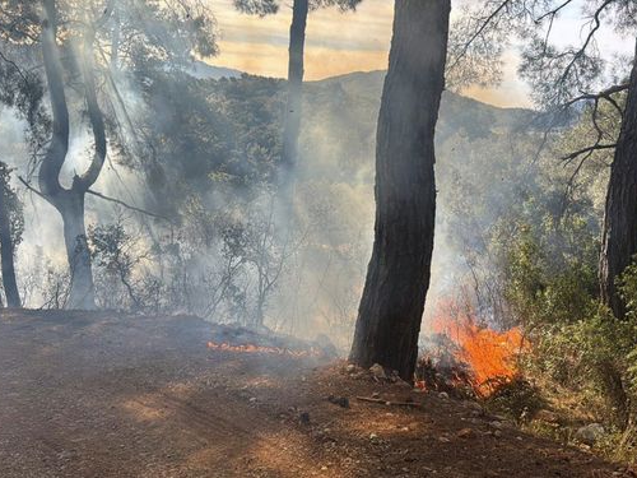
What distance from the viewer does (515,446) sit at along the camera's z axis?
4.04 meters

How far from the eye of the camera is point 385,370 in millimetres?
5740

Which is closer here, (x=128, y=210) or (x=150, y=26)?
(x=150, y=26)

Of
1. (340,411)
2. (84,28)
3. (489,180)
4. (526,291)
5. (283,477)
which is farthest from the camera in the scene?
(489,180)

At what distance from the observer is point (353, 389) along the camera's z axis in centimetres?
510

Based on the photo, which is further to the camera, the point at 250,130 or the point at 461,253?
the point at 250,130

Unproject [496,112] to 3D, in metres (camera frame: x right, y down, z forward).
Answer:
(16.98, -12.05, 58.91)

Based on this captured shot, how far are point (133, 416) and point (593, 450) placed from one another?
11.5 ft

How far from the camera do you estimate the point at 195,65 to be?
18015 mm

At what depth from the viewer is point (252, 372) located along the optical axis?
5780mm

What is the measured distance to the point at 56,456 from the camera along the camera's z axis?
4135 mm

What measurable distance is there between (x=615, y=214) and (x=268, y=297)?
13312 mm

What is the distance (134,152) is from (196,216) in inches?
119

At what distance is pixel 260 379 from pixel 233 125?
20.2 metres

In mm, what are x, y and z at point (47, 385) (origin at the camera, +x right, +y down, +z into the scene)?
(-2451, 1327, 5655)

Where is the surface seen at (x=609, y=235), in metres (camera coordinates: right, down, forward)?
(4.14, -0.05, 8.74)

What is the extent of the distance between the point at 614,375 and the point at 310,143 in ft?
124

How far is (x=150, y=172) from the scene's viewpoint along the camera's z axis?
1786cm

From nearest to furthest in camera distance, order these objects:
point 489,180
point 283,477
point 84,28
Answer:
point 283,477
point 84,28
point 489,180

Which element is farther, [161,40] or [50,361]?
[161,40]

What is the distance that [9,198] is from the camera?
14622mm

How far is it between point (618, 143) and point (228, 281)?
1152cm

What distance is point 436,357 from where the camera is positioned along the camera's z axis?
8.97 meters
